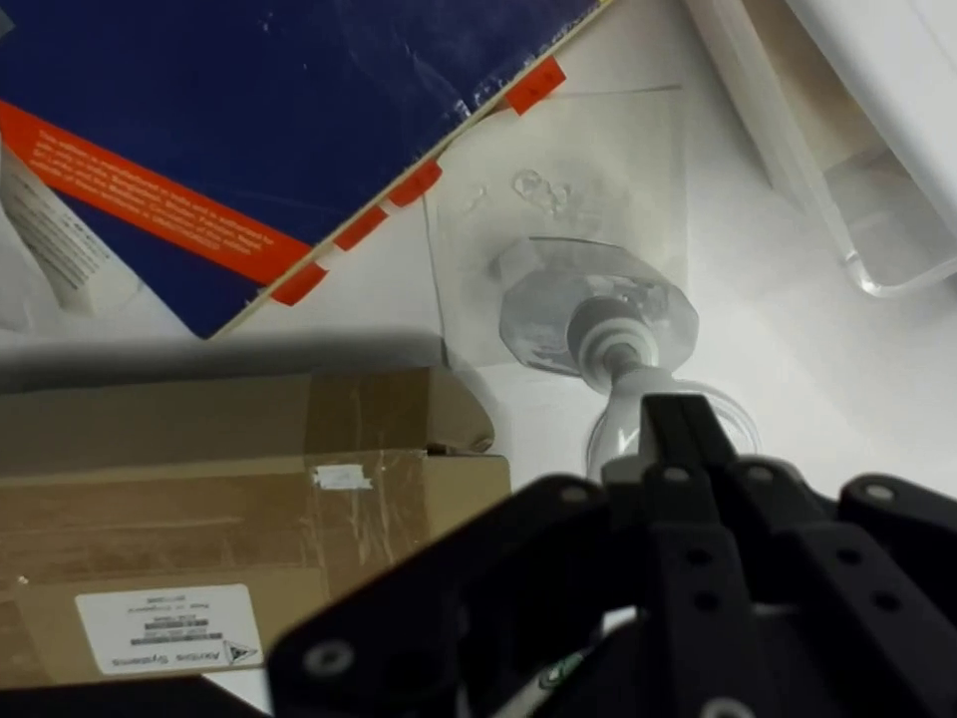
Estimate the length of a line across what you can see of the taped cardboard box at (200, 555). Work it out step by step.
Real span ~ 14.3 cm
Edge pixels: (190, 382), (208, 672)
Span in pixels = sqrt((208 - 190)**2 + (672 - 382)**2) = 291 px
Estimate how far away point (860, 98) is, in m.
0.236
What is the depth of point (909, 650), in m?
0.078
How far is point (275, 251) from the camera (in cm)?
30.4
